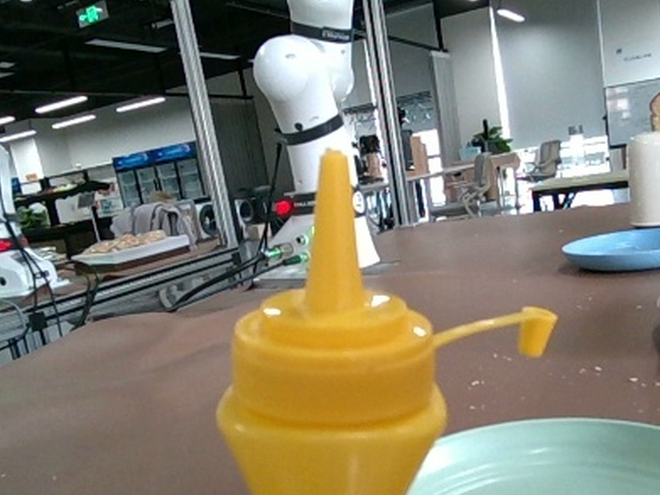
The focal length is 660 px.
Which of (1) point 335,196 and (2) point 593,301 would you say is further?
(2) point 593,301

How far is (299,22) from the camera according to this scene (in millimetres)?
1106

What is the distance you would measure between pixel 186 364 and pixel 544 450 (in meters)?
0.464

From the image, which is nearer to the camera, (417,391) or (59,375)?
(417,391)

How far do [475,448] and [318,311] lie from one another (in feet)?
0.862

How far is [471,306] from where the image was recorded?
2.512 feet

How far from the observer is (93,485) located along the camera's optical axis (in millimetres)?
441

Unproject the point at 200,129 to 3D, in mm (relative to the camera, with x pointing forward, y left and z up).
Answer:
(2099, 396, 360)

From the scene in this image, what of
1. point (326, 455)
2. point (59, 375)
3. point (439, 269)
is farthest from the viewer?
point (439, 269)

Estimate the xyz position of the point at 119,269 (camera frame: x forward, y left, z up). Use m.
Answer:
(1.935, 0.603, -0.067)

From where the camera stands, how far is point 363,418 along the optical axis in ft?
0.360

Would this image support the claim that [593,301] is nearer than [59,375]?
Yes

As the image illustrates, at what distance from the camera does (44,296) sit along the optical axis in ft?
5.263

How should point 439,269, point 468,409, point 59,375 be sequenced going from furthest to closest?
1. point 439,269
2. point 59,375
3. point 468,409

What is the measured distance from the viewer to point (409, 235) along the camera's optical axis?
1581mm

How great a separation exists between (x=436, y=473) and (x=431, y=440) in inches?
9.42

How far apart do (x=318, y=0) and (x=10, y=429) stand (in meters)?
0.775

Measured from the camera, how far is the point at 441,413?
0.387 ft

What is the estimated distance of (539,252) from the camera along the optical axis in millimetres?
1047

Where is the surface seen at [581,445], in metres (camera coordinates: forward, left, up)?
(0.333, -0.135, -0.106)

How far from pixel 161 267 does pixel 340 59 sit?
0.980 metres

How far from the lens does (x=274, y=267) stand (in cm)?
112.0

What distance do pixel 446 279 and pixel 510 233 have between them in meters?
0.437
